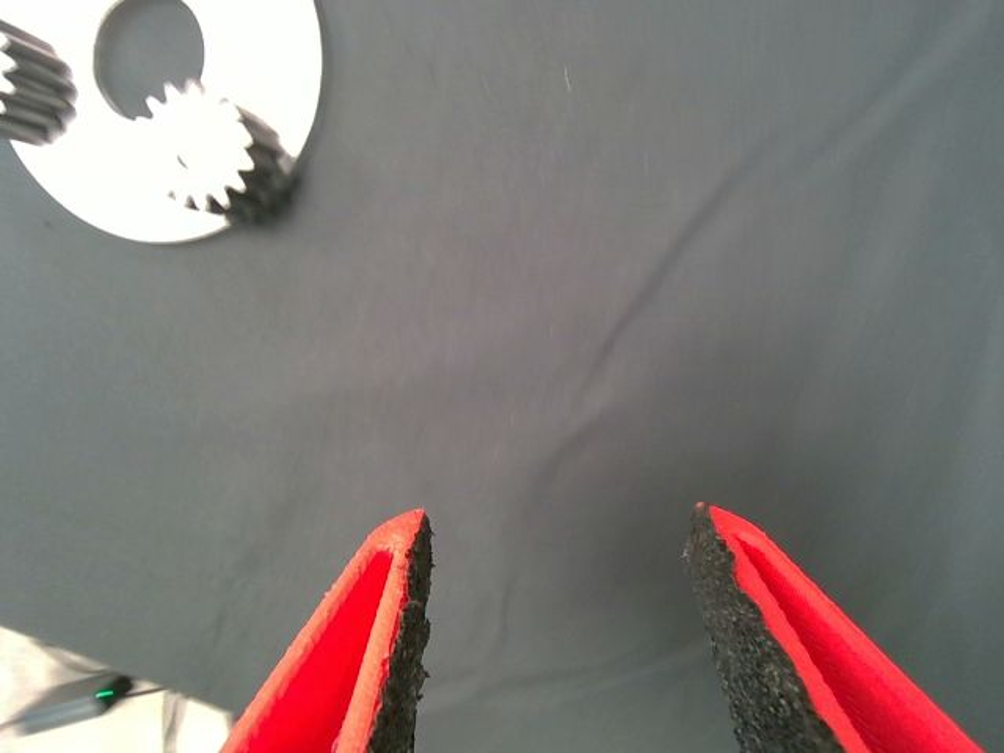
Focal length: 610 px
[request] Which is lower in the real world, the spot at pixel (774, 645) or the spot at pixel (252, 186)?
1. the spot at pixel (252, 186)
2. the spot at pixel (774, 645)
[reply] 1. the spot at pixel (252, 186)
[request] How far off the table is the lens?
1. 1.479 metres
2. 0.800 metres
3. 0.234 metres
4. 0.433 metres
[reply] 3. 0.234 metres
